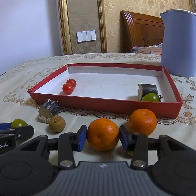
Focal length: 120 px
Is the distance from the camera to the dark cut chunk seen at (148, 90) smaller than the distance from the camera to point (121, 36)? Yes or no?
yes

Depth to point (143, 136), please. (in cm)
It's about 9.0 cm away.

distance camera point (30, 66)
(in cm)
Close to 61.5 cm.

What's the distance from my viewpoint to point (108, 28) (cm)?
Somewhere near 110.1 cm.

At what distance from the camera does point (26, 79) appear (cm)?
Point (26, 79) sits about 44.6 cm away.

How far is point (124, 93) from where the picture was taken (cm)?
That's 28.0 cm.

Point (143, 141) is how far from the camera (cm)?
That's 8.1 cm.

